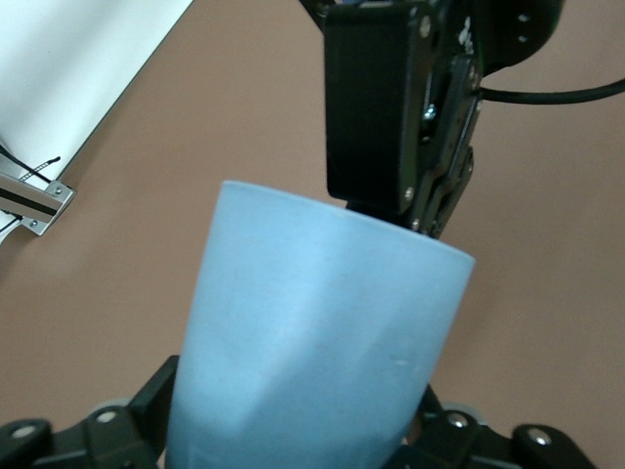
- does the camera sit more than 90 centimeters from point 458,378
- no
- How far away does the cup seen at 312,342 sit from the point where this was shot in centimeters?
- Measured from the camera, the cup seen at 312,342 is 8.6 centimeters away.
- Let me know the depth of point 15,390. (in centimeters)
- The camera depth at point 15,390 is 50.7 centimeters.
